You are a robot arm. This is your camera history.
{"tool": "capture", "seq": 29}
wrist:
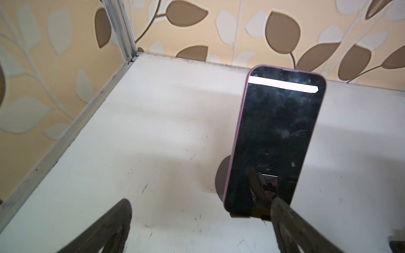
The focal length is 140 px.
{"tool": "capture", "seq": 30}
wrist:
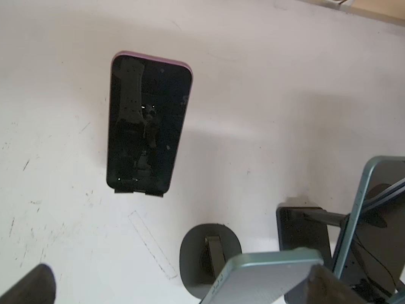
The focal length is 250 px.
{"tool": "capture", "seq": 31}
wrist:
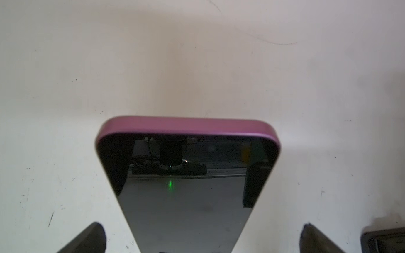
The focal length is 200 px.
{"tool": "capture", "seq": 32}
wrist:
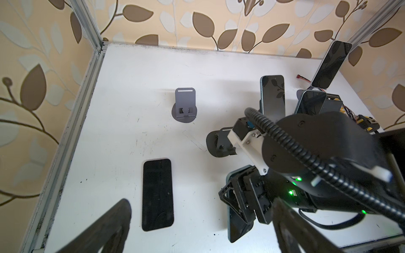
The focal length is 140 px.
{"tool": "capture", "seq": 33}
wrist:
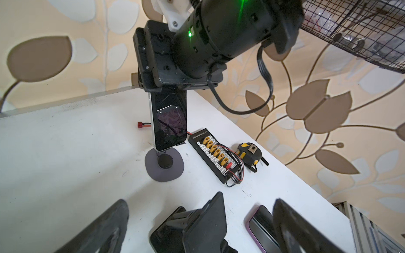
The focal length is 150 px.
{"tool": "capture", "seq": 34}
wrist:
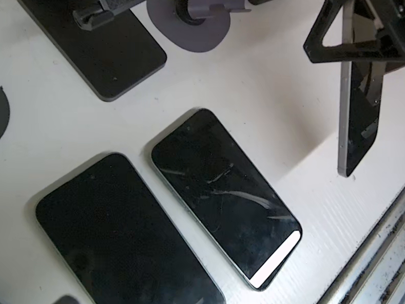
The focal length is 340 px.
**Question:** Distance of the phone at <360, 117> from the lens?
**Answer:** The phone at <360, 117> lies at roughly 24.4 centimetres from the camera.

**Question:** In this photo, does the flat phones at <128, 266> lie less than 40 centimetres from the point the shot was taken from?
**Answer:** yes

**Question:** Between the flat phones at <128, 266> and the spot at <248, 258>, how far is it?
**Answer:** The distance of the spot at <248, 258> from the flat phones at <128, 266> is about 9.5 centimetres.

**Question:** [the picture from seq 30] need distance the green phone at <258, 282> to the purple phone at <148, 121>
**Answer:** From the green phone at <258, 282> to the purple phone at <148, 121> it is 15.7 centimetres.

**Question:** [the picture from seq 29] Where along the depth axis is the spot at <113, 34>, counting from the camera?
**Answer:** In camera coordinates, the spot at <113, 34> has a depth of 39.5 centimetres.

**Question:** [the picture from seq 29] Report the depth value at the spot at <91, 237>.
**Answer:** From where the picture was taken, the spot at <91, 237> is about 6.2 centimetres away.

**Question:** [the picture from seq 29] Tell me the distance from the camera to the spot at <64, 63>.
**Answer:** Looking through the camera, the spot at <64, 63> is about 27.8 centimetres away.

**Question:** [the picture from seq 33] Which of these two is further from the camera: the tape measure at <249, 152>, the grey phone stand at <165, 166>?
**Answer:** Of the tape measure at <249, 152> and the grey phone stand at <165, 166>, the camera is farther from the tape measure.

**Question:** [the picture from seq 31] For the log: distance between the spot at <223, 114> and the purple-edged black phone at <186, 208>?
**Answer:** The 3D distance between the spot at <223, 114> and the purple-edged black phone at <186, 208> comes to 13.7 centimetres.

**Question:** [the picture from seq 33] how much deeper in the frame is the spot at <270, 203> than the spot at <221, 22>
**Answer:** The range offset of the spot at <270, 203> beyond the spot at <221, 22> is 24.5 centimetres.

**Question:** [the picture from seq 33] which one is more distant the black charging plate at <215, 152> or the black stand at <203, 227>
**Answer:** Of the black charging plate at <215, 152> and the black stand at <203, 227>, the one with the larger depth is the black charging plate.

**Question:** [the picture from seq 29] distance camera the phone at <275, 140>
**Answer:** The picture puts the phone at <275, 140> at a depth of 13.8 centimetres.

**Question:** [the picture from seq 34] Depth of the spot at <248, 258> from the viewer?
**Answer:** From the look of it, the spot at <248, 258> is 29.5 centimetres from the camera.

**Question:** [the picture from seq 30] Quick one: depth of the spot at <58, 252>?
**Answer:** The camera is separated from the spot at <58, 252> by 29.0 centimetres.

